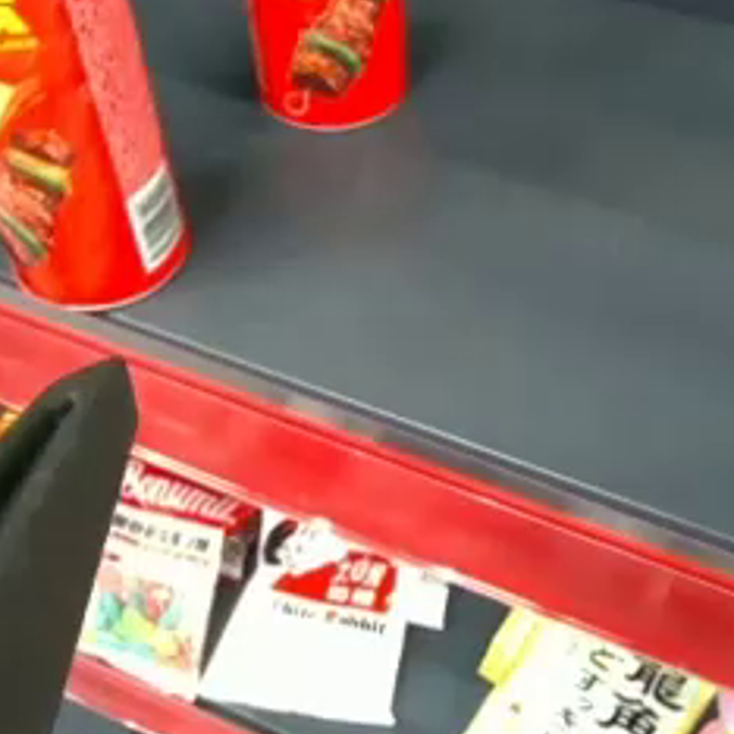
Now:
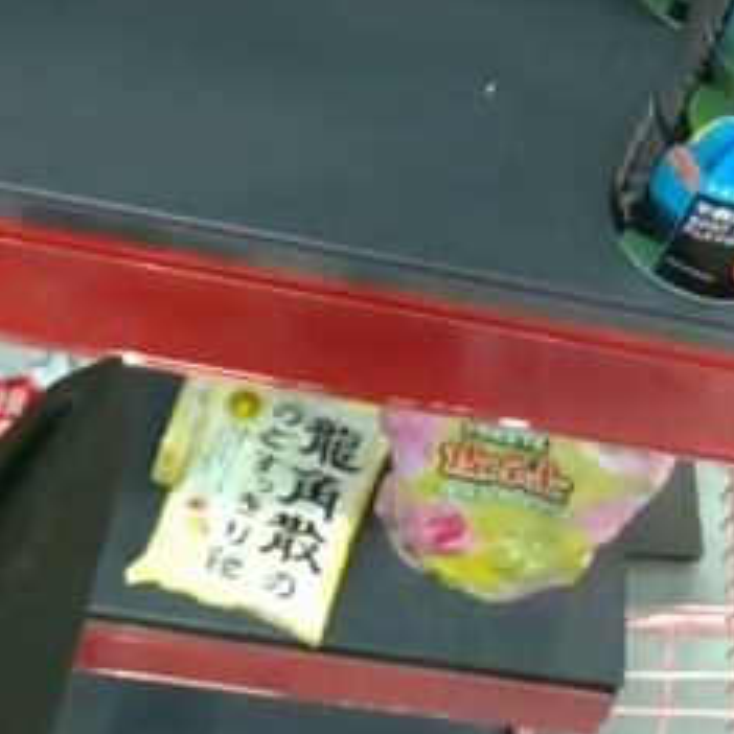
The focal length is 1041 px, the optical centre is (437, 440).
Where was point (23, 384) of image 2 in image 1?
[385, 561]
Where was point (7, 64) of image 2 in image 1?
[446, 321]
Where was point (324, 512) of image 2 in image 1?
out of view
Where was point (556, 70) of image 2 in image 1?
out of view
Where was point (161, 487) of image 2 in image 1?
[485, 683]
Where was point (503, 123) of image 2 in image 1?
out of view
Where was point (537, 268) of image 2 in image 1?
out of view
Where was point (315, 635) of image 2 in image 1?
out of view
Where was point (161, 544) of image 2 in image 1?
out of view
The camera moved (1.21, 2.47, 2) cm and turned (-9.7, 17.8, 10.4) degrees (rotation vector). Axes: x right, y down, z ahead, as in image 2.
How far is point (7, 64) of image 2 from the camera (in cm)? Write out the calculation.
Same point in image 1: (446, 321)
Lens distortion: small
With the camera's turn undone = (446, 321) rotated by (9.7, -17.8, -10.4) degrees = (67, 157)
Shift in y = 157 − 64 = 93 px
Pixels from centre = 157 − 440 = -283 px
Depth = (focal length × move down − pixels from centre × move ahead) ÷ shift = (1041 × 2.47 − (-283) × 2) ÷ 93 = (2571.27 − (-566)) ÷ 93 = 3137.27 ÷ 93 = 33.7 cm
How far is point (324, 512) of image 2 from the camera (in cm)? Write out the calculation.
Same point in image 1: out of view, so can't triangulate
Depth by eye ≈ 70.3 cm
